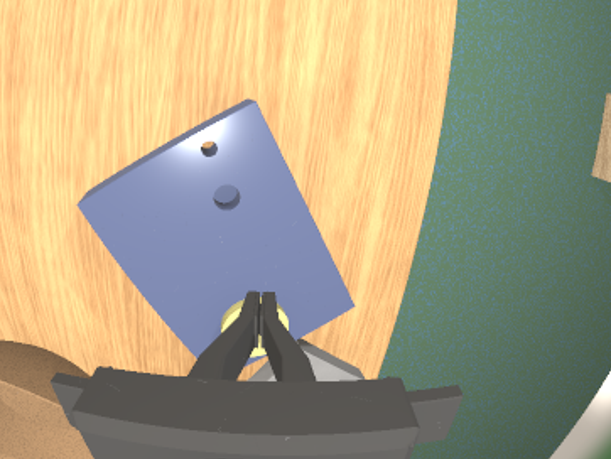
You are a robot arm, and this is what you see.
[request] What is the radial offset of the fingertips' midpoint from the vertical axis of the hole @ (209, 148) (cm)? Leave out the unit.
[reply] 6.2
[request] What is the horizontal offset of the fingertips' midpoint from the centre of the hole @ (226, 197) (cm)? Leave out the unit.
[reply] 3.1
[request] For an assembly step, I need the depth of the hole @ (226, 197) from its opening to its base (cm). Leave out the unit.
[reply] 1.4
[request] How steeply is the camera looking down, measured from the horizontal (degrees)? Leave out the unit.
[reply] 61
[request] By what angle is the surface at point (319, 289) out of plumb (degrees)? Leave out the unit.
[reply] 90
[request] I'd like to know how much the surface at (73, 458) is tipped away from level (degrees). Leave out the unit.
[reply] 49
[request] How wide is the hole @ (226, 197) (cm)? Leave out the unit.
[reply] 1.6
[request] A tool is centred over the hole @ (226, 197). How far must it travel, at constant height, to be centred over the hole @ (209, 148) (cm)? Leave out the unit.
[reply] 3.1
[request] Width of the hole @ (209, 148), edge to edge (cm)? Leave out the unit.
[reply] 1.0
